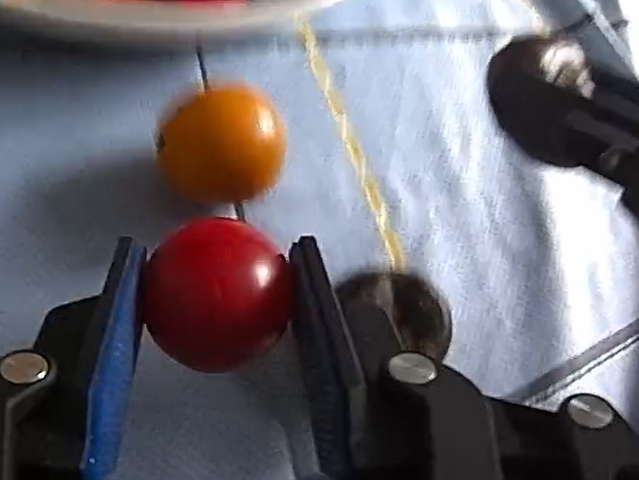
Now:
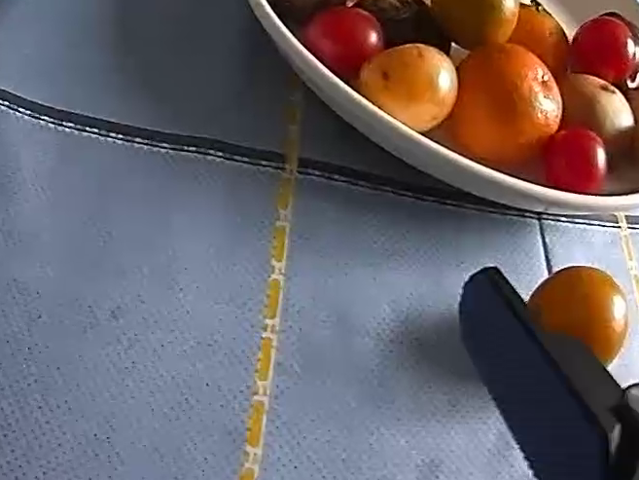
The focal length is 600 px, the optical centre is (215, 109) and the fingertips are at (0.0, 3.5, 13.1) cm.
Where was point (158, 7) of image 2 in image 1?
out of view
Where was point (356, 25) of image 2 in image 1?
out of view
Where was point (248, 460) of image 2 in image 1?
out of view
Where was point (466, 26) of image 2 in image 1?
out of view
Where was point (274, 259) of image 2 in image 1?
out of view
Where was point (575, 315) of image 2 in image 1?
[210, 137]
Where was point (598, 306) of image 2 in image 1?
[235, 121]
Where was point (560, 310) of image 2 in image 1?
[193, 135]
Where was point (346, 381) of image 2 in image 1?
out of view
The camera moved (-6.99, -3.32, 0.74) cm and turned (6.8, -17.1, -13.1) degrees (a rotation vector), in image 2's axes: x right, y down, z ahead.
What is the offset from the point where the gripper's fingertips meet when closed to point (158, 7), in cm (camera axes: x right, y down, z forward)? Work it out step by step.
Same point in image 1: out of view, so can't triangulate
Estimated depth ≈ 28.0 cm
Right of the camera = (x - centre x) × depth / focal length = (158 - 215) × 28.0 / 600 = -2.7 cm
Down from the camera = (y - centre y) × depth / focal length = (7 - 109) × 28.0 / 600 = -4.8 cm
Offset = (right, down, depth) - fingertips = (-2.7, -4.8, 28.0) - (0.0, 3.5, 13.1) = (-2.7, -8.3, 14.9) cm
If I closed now, would that point be between the fingertips? no
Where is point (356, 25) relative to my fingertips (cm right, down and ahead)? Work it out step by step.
Same point in image 1: out of view, so can't triangulate
Estimated depth ≈ 22.6 cm
Right of the camera = (x - centre x) × depth / focal length = (356 - 215) × 22.6 / 600 = 5.3 cm
Down from the camera = (y - centre y) × depth / focal length = (25 - 109) × 22.6 / 600 = -3.2 cm
Offset = (right, down, depth) - fingertips = (5.3, -3.2, 22.6) - (0.0, 3.5, 13.1) = (5.3, -6.7, 9.5) cm
If I closed now, would that point be between the fingertips? no
